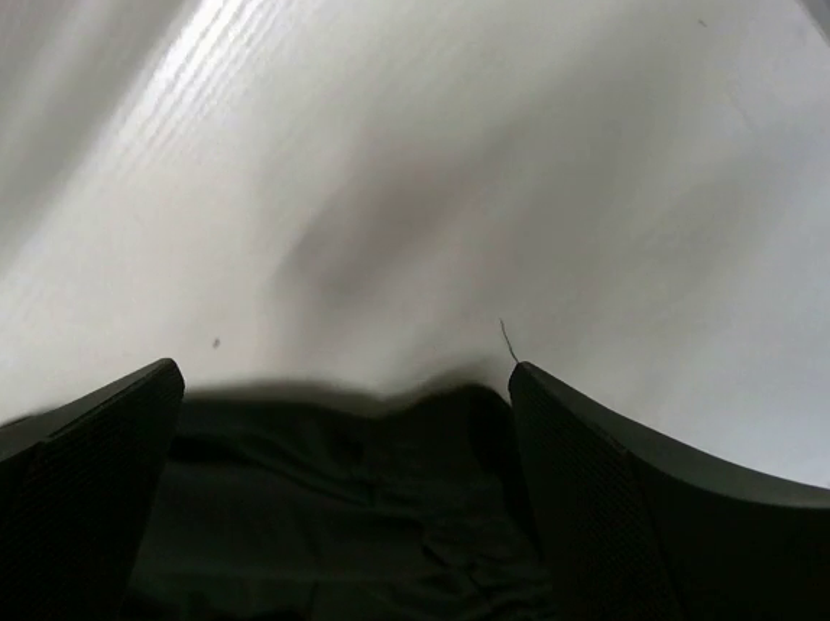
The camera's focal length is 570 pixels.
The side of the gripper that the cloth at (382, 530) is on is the right.
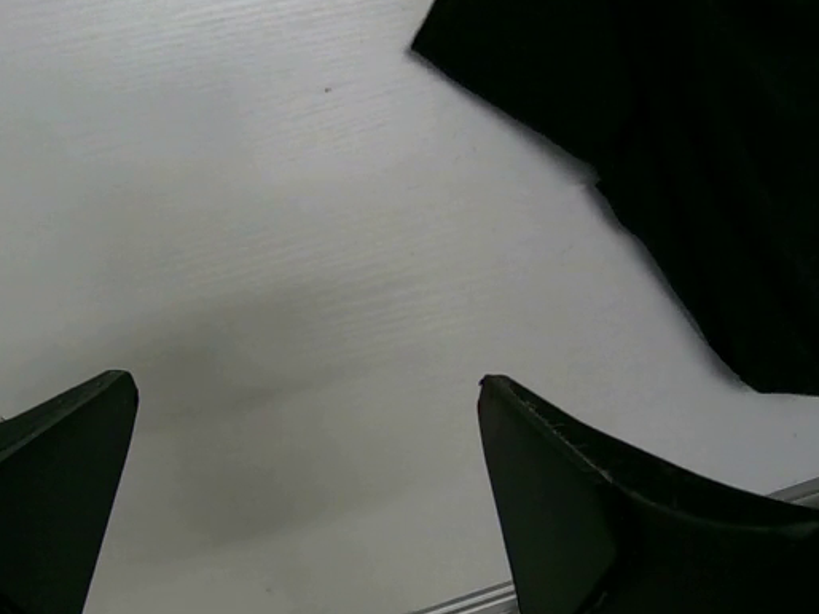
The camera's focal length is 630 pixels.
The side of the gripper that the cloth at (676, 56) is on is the right.
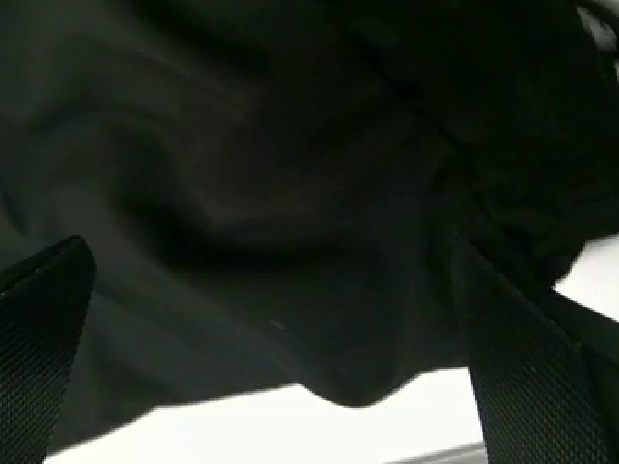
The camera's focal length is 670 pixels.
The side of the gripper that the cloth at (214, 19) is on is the left.
